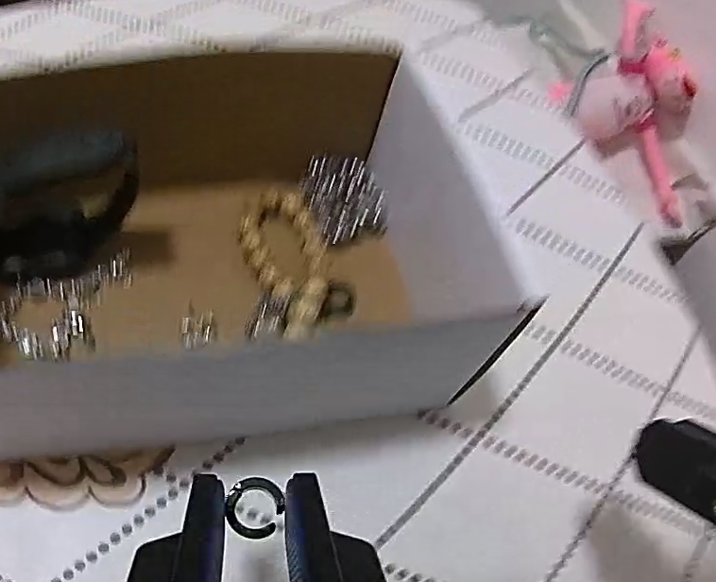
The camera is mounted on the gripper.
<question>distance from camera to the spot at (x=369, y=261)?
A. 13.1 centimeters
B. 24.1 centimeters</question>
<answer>B. 24.1 centimeters</answer>
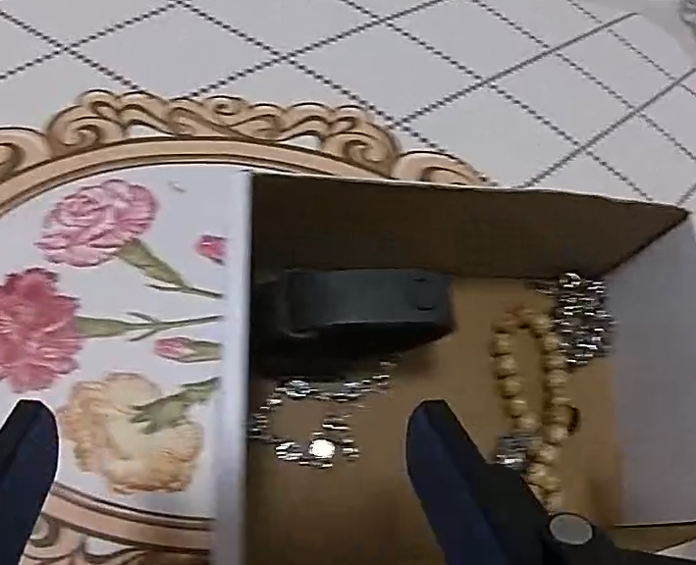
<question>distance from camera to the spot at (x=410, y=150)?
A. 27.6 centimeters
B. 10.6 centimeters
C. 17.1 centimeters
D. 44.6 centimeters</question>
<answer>A. 27.6 centimeters</answer>
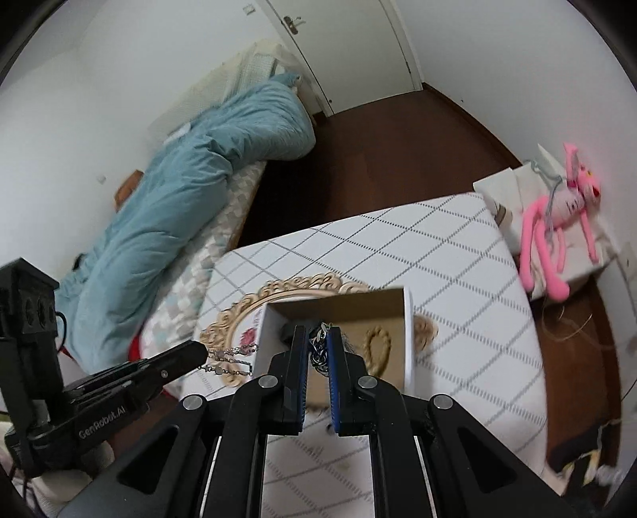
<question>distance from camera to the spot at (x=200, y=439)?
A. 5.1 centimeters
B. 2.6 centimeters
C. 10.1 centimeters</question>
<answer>A. 5.1 centimeters</answer>
